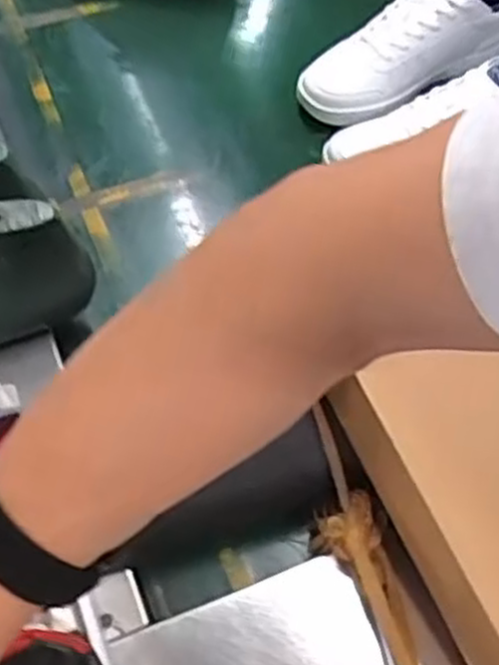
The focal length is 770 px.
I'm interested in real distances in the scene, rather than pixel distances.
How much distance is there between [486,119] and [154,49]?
2.885 ft

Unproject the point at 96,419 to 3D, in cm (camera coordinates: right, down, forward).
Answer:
(-5.1, 3.1, 26.6)

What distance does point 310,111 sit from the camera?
887mm

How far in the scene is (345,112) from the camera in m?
0.874

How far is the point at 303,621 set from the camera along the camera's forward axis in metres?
0.537

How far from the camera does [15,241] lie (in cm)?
62.4

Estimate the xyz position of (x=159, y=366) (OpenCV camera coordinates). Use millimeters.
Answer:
(-29, 12, 256)

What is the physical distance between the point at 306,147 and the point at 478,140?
65.4cm

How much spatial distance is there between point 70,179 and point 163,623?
0.479m

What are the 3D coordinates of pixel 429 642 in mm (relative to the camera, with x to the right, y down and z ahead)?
(131, 226, 528)

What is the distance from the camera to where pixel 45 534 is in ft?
0.912

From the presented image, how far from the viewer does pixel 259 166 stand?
2.863ft

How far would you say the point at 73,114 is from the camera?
0.891 metres

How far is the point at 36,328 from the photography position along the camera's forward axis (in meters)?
0.691

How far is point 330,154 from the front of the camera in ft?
2.695
